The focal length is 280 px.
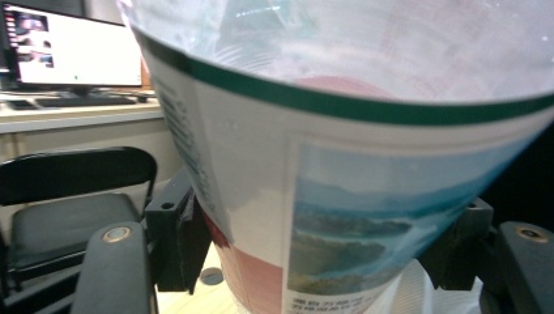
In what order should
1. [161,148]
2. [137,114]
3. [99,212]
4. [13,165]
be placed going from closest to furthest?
[13,165] → [99,212] → [137,114] → [161,148]

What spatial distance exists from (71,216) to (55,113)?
520mm

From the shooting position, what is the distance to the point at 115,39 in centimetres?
161.7

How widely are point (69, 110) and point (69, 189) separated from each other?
0.670 m

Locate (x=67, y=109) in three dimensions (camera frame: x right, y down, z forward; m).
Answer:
(-1.004, -0.229, 1.345)

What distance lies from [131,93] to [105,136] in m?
0.512

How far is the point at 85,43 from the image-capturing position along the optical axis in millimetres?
1513

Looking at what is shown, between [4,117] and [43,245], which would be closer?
[43,245]

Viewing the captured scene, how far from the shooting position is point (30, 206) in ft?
3.770

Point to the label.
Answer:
(353,216)

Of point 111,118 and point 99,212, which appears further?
point 111,118

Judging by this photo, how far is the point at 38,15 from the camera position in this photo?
4.390 feet

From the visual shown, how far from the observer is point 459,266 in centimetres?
7.6

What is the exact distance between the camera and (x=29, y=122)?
1178mm

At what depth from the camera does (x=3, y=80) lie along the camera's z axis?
56.58 inches

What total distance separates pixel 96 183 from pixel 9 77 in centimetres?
94.1

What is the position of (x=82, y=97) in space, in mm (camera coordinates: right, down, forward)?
(-1091, -335, 1579)

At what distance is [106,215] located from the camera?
1115 millimetres
